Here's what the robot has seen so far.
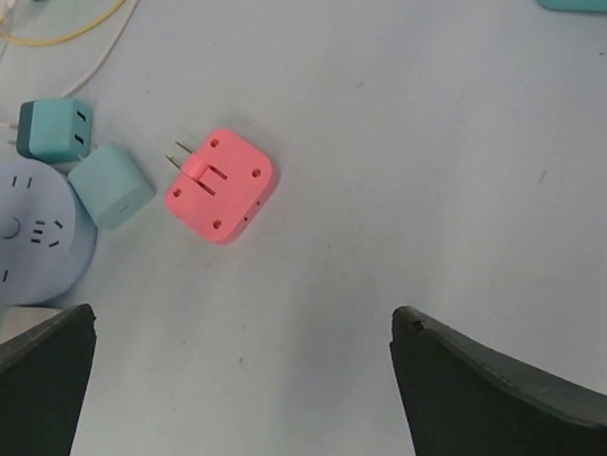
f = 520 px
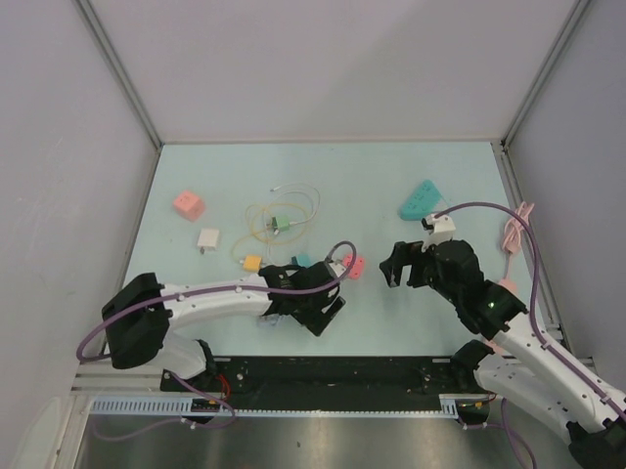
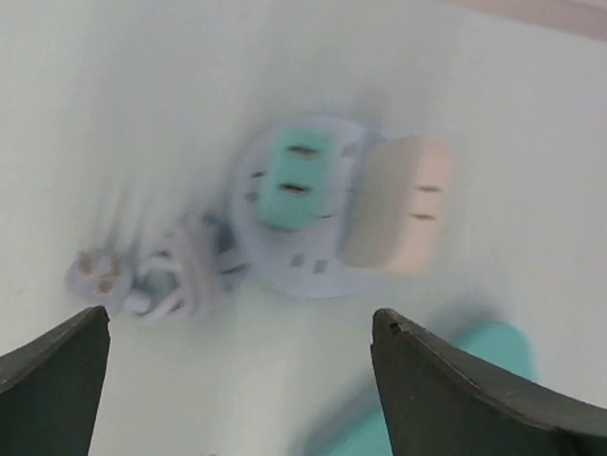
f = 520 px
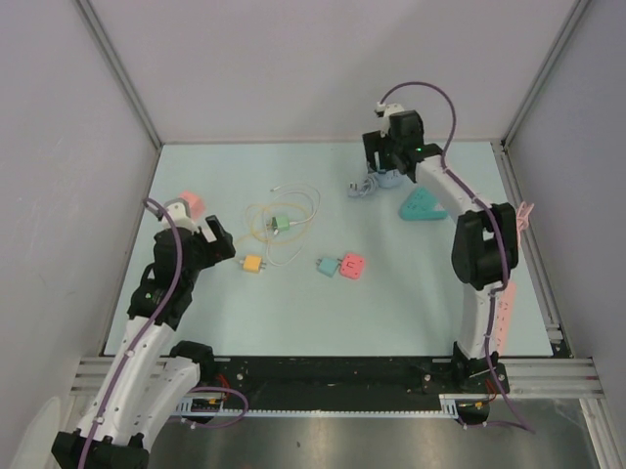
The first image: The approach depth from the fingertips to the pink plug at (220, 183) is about 0.158 m.
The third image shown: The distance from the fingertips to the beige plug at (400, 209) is 0.127 m.
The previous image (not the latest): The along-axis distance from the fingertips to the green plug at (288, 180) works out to 0.110 m.
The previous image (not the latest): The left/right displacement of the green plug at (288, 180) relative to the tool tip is 0.023 m right.
